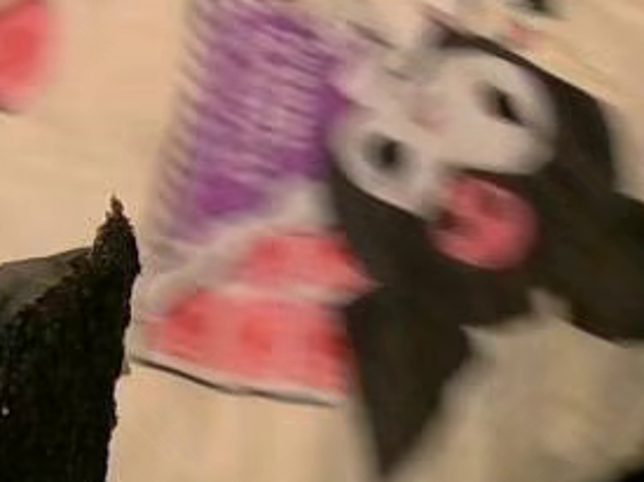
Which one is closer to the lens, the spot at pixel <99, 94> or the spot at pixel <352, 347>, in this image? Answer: the spot at pixel <352, 347>
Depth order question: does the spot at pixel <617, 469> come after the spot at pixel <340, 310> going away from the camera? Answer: yes
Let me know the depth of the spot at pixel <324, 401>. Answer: roughly 35.6 centimeters
